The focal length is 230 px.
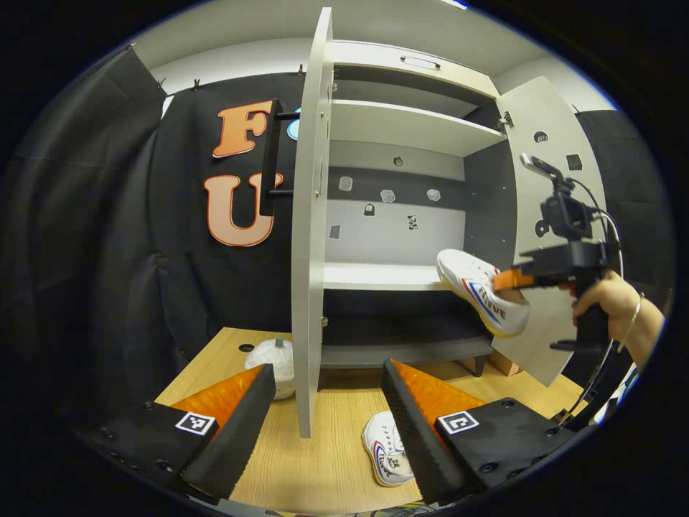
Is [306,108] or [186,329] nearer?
[306,108]

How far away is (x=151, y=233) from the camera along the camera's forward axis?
68.3cm

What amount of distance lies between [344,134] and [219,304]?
33.08 inches

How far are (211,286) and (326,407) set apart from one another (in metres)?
0.679

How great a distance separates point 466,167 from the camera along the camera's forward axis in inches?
25.41

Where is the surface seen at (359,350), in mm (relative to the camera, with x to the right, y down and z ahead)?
(39, 243, 499)

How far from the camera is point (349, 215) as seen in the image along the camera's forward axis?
0.672 m

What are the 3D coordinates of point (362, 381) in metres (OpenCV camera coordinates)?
(0.054, 0.372, 0.530)

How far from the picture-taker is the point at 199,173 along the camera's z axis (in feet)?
2.423

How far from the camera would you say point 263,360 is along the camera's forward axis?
1.353 ft

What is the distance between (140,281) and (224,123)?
0.814 m

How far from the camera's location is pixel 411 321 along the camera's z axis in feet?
2.168

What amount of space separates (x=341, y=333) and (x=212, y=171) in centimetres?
82.2

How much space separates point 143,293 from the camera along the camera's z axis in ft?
2.021

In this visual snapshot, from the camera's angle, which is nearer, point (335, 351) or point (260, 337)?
point (335, 351)

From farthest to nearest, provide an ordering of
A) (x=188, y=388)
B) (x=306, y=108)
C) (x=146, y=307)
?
(x=146, y=307)
(x=188, y=388)
(x=306, y=108)

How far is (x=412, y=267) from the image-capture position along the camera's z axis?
63.9 cm
